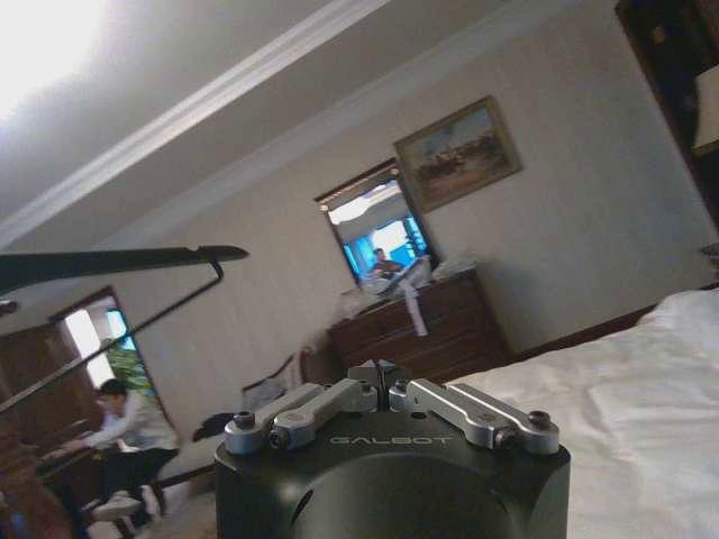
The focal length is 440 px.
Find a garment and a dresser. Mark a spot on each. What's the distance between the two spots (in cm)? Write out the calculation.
Garment: pixel (143, 427), depth ≈ 354.2 cm
Dresser: pixel (465, 343), depth ≈ 309.6 cm
Gap across the image ≈ 260.9 cm
Depth gap = 354.2 − 309.6 = 44.6 cm
Total distance = √(gap across the image² + depth gap²) = √(260.9² + 44.6²) = 264.7 cm
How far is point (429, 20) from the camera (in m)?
2.948
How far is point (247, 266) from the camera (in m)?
4.000
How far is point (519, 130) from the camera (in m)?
3.315
